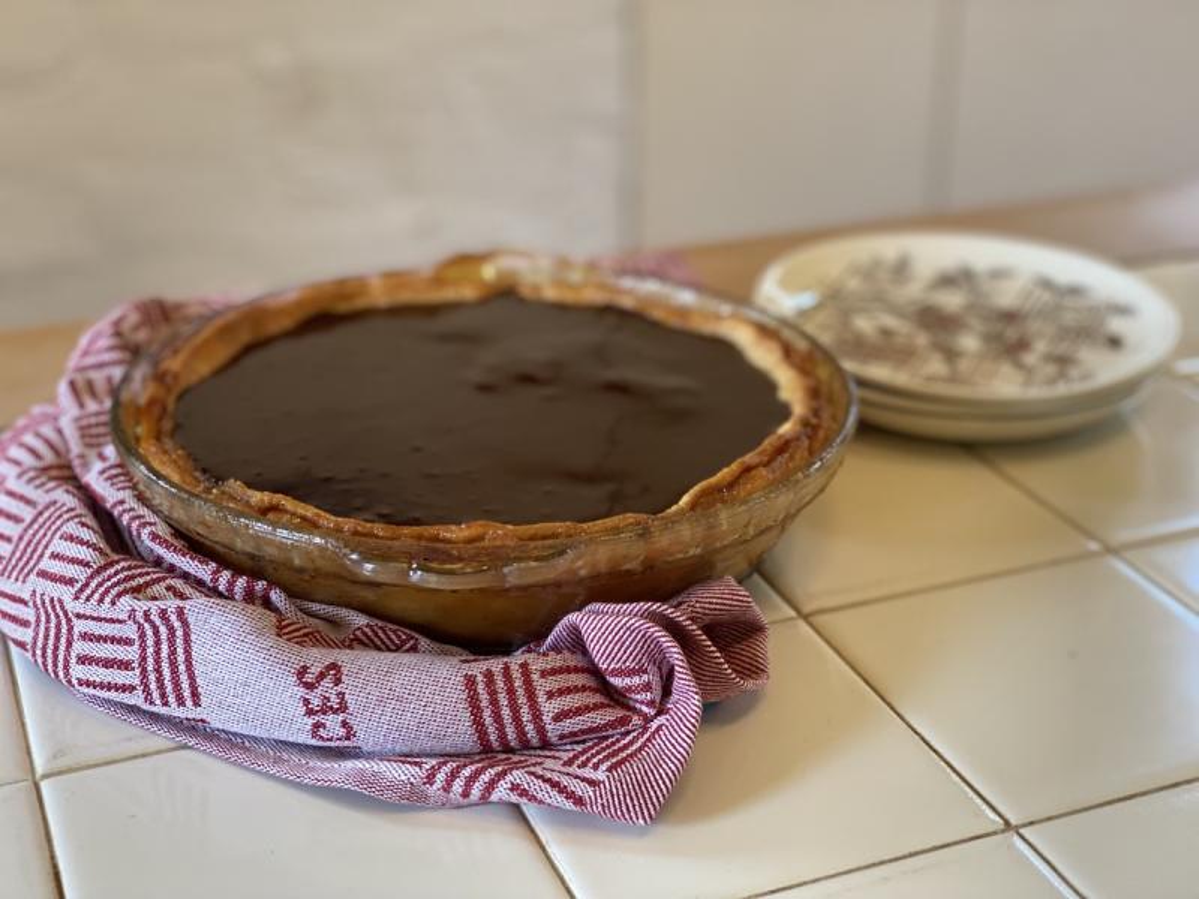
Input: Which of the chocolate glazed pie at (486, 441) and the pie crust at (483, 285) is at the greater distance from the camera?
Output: My answer is the pie crust.
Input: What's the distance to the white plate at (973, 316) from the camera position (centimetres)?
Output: I'd say 92.4 centimetres.
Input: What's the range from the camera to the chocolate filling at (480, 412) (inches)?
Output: Depth: 30.3 inches.
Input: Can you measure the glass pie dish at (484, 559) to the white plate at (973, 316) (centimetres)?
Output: It's about 32.5 centimetres.
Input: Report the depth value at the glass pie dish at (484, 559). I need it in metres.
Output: It's about 0.675 metres away.
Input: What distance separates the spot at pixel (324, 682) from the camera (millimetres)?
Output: I'd say 664 millimetres.
